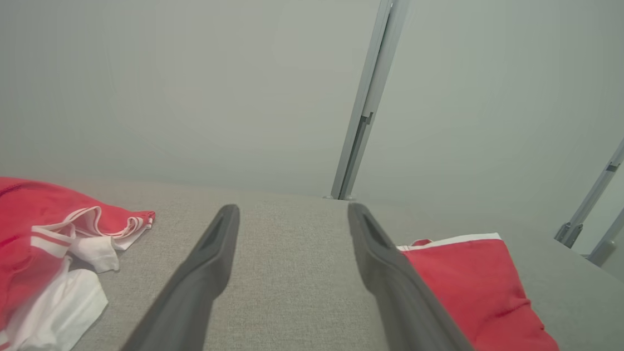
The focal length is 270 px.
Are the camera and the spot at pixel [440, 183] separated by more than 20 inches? Yes.
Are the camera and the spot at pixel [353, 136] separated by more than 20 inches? Yes.
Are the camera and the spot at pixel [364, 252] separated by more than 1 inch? Yes.
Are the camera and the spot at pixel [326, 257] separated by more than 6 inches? Yes.
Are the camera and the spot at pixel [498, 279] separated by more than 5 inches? Yes.
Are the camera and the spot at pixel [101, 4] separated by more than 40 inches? No.
